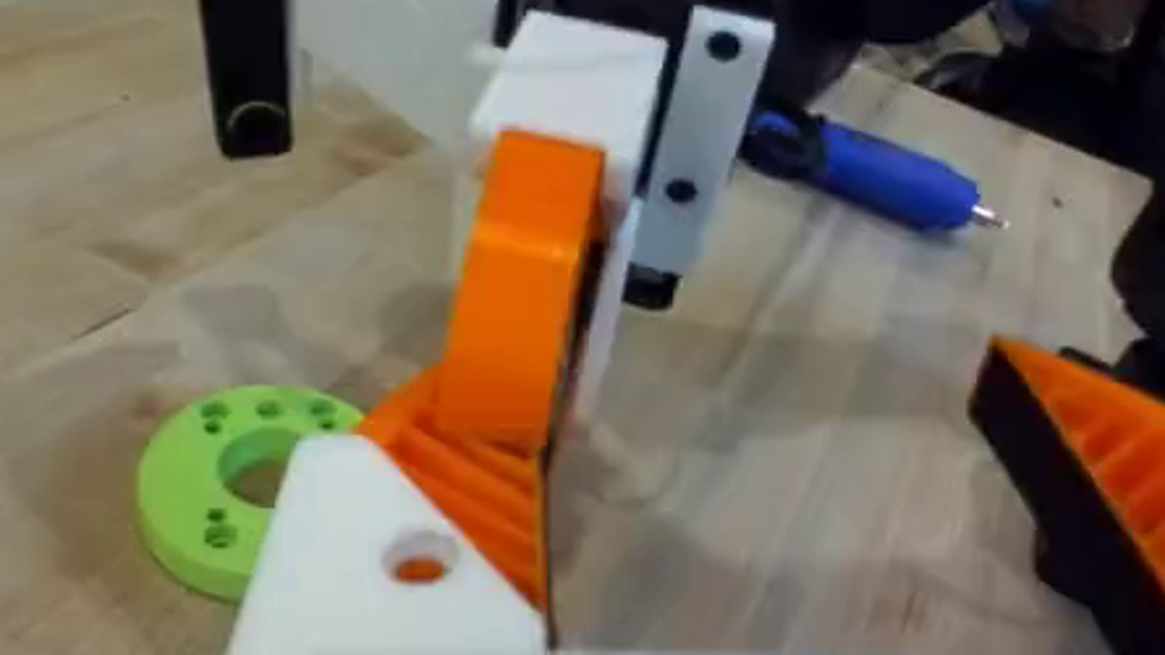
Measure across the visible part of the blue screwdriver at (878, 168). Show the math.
Real size ≈ 4.4 cm
Opposite edges: (866, 205), (888, 143)
Size in the image = √((888 - 866)² + (205 - 143)²) = 66 px
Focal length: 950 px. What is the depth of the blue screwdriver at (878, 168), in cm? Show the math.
Distance from the camera = focal length × real size / size in the image = 950 × 4.4 / 66 = 63.3 cm
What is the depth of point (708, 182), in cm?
22.6
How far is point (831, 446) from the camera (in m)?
0.451
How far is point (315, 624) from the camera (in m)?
0.101
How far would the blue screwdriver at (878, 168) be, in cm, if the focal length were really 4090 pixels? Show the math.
Distance from the camera = focal length × real size / size in the image = 4090 × 4.4 / 66 = 272.7 cm
